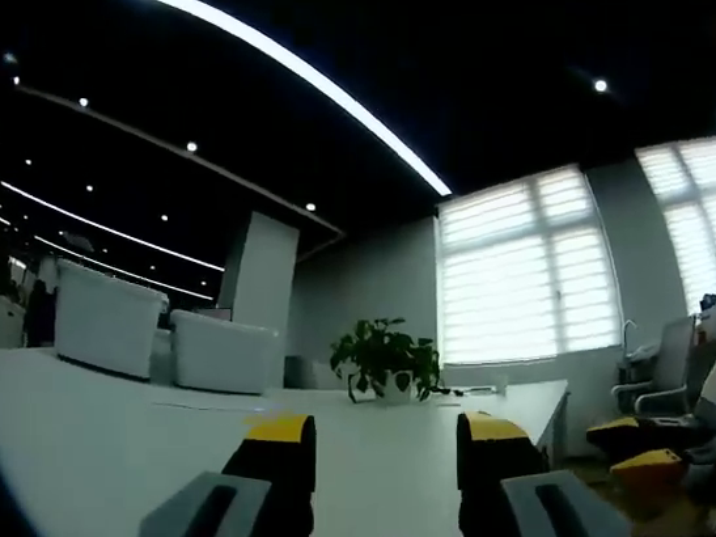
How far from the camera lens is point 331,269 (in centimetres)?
416.6

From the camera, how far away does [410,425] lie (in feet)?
1.83

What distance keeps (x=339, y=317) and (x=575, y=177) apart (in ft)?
10.98

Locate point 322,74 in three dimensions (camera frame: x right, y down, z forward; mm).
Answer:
(-283, -1360, 1582)

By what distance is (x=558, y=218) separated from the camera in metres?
2.12

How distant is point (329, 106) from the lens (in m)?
2.26

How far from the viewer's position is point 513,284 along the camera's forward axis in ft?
7.48

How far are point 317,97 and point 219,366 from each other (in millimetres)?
2306

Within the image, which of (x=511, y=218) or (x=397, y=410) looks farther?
(x=511, y=218)

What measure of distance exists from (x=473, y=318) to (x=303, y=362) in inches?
98.18

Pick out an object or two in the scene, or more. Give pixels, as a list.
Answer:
- white desk (115, 449)

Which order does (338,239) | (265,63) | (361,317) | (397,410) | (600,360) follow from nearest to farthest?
(397,410), (600,360), (265,63), (361,317), (338,239)

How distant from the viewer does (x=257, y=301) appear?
10.169 feet

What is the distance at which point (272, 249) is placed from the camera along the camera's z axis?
343.6 cm

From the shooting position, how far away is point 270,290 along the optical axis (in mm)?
3274

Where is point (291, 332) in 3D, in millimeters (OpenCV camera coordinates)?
(-1106, 1023, 4369)

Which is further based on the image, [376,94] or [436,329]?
[436,329]

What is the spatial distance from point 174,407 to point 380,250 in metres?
3.26
